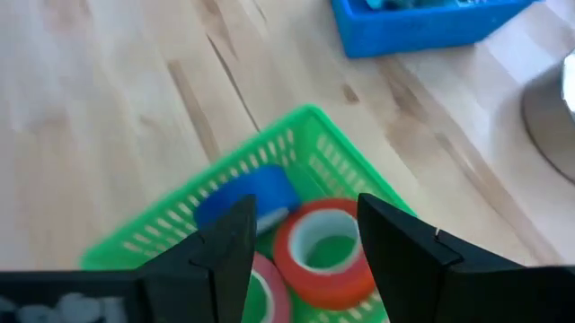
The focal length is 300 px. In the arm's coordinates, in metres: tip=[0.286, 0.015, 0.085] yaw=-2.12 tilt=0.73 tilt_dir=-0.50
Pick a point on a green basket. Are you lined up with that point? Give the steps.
Green basket: pixel (296, 143)
Spot straight below the gripper: (309, 235)
Offset right in the image ≈ -0.007 m
Offset up in the image ≈ 0.058 m
Image right, in the arm's axes = (cos(yaw), sin(yaw)) = (cos(-2.12), sin(-2.12)) = (-0.522, -0.853)
Image up, in the arm's axes = (-sin(yaw), cos(yaw)) = (0.853, -0.522)
Move = offset right * image right + offset up * image up = -0.007 * (-0.522, -0.853) + 0.058 * (0.853, -0.522) = (0.053, -0.024) m
New position = tip + move = (0.286, 0.015) + (0.053, -0.024) = (0.339, -0.009) m
Length of the move = sqrt(0.053^2 + (-0.024)^2) = 0.058 m
Lined up (within 0.02 m)? 0.058 >= 0.02, so no
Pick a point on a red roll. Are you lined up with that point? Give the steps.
Red roll: pixel (328, 244)
Spot straight below the gripper: (309, 235)
Offset right in the image ≈ 0.013 m
Offset up in the image ≈ -0.004 m
Image right, in the arm's axes = (cos(yaw), sin(yaw)) = (cos(-2.12), sin(-2.12)) = (-0.522, -0.853)
Image up, in the arm's axes = (-sin(yaw), cos(yaw)) = (0.853, -0.522)
Move = offset right * image right + offset up * image up = 0.013 * (-0.522, -0.853) + (-0.004) * (0.853, -0.522) = (-0.010, -0.009) m
New position = tip + move = (0.286, 0.015) + (-0.010, -0.009) = (0.276, 0.006) m
Length of the move = sqrt((-0.010)^2 + (-0.009)^2) = 0.013 m
Lined up (within 0.02 m)? 0.013 < 0.02, so yes
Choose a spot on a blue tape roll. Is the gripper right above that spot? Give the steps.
Blue tape roll: pixel (267, 187)
Spot straight below the gripper: (309, 235)
Offset right in the image ≈ -0.023 m
Offset up in the image ≈ 0.021 m
Image right, in the arm's axes = (cos(yaw), sin(yaw)) = (cos(-2.12), sin(-2.12)) = (-0.522, -0.853)
Image up, in the arm's axes = (-sin(yaw), cos(yaw)) = (0.853, -0.522)
Move = offset right * image right + offset up * image up = -0.023 * (-0.522, -0.853) + 0.021 * (0.853, -0.522) = (0.030, 0.009) m
New position = tip + move = (0.286, 0.015) + (0.030, 0.009) = (0.316, 0.024) m
Length of the move = sqrt(0.030^2 + 0.009^2) = 0.031 m
Lined up (within 0.02 m)? 0.031 >= 0.02, so no
